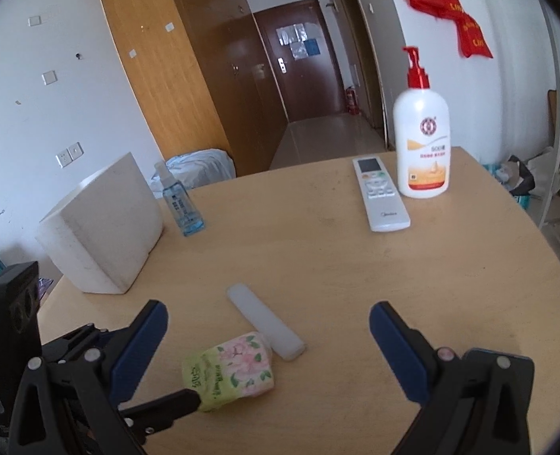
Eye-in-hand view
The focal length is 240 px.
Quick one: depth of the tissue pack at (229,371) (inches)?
Approx. 6.1in.
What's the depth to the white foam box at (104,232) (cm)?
Approx. 27.9cm.
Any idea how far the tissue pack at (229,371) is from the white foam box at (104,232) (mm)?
Approx. 264mm.
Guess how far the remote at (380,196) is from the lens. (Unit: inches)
Approx. 11.3in.
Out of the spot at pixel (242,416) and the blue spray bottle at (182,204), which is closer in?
The spot at pixel (242,416).
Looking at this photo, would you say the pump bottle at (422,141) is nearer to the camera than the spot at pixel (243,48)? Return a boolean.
True
